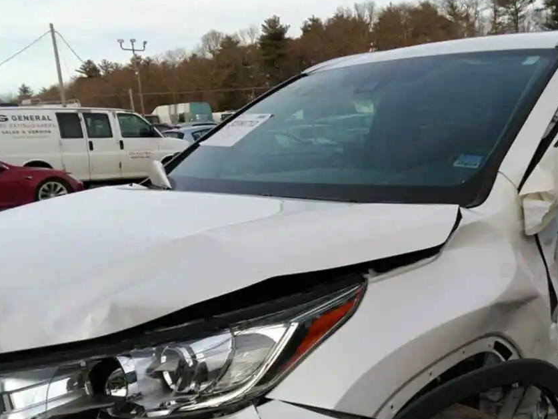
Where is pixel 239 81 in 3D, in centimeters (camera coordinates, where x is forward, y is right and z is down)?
(8261, -350, -1178)

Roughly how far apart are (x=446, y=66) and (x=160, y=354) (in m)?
2.01

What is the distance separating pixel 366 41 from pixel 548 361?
68.1 metres

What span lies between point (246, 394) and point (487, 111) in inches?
60.8

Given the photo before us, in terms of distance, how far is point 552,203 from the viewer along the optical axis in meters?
2.65

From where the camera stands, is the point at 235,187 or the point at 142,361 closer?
the point at 142,361

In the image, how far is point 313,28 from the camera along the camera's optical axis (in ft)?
269

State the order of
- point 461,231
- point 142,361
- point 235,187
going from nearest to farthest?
point 142,361 < point 461,231 < point 235,187

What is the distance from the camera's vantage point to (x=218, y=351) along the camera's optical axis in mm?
1953

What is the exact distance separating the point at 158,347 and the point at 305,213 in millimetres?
735

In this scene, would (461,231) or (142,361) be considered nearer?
(142,361)

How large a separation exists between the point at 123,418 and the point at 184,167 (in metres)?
1.91

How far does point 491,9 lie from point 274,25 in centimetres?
2489

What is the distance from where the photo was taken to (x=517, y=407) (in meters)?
2.68

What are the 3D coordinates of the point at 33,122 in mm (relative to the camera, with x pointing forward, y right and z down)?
(20000, -5297, -1852)

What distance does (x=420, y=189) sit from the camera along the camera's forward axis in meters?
2.71

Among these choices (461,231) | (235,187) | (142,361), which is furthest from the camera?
(235,187)

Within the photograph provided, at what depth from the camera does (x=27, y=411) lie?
1948 millimetres

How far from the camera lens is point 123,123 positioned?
21.1m

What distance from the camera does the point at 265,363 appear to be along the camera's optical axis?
6.47ft

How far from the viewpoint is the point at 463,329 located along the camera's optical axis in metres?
2.29

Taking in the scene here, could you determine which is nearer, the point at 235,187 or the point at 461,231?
the point at 461,231

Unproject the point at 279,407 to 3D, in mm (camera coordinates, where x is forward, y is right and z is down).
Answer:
(1917, 1, 448)
